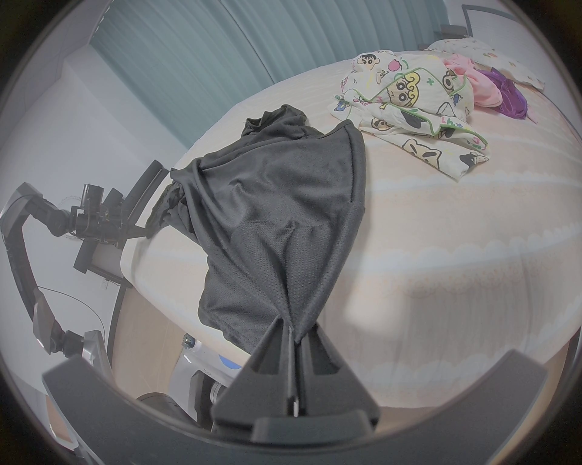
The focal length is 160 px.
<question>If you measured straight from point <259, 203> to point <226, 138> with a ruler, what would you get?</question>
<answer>approx. 45.2 centimeters</answer>
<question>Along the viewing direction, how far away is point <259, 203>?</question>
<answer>approx. 16.6 centimeters</answer>
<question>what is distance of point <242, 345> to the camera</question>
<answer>approx. 10.5 centimeters</answer>
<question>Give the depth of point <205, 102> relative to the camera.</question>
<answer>approx. 133.8 centimeters</answer>
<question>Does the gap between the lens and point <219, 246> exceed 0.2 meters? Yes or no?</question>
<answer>no</answer>
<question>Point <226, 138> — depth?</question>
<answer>approx. 46.1 centimeters</answer>
